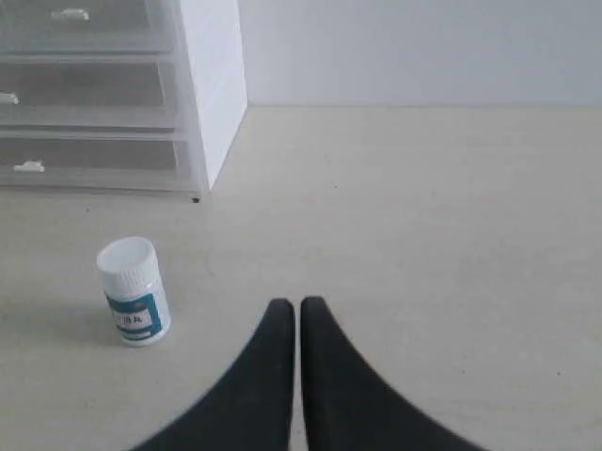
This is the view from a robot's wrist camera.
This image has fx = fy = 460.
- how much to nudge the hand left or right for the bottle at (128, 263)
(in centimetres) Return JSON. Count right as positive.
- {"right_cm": -10.8}
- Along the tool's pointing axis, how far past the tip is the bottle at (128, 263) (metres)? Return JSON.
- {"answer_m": 0.168}
